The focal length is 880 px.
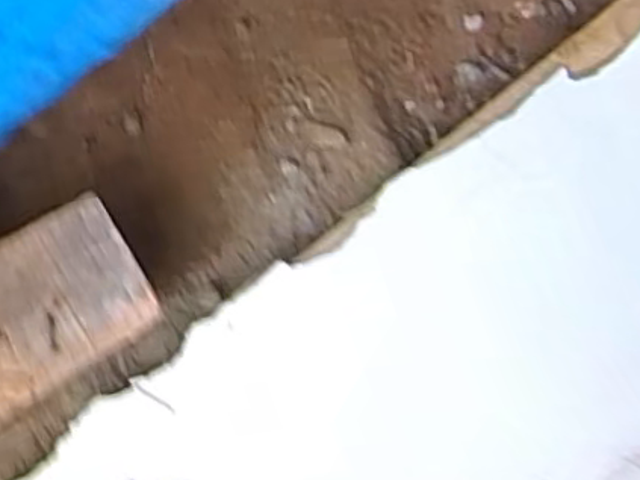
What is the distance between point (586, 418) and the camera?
1.222 ft

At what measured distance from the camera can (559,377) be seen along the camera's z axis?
0.378 m

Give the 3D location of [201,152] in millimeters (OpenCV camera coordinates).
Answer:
(-52, -38, 379)

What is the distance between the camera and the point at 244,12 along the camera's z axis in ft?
1.341

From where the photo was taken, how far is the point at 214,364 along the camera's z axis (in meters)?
0.342

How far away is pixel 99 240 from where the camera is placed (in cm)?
31.9

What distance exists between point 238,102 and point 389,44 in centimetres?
8.1

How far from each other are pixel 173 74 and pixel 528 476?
0.679 ft

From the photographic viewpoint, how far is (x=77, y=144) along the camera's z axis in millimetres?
366

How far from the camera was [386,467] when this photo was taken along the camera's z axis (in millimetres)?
349

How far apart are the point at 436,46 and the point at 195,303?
174mm

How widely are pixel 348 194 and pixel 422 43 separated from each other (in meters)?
0.093

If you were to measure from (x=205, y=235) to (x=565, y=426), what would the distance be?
5.82 inches

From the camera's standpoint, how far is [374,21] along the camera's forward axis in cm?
42.8

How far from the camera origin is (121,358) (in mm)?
349

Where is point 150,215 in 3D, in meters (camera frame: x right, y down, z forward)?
(-0.072, -0.010, 0.366)

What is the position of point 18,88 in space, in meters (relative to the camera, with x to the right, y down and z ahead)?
(-0.085, -0.042, 0.235)
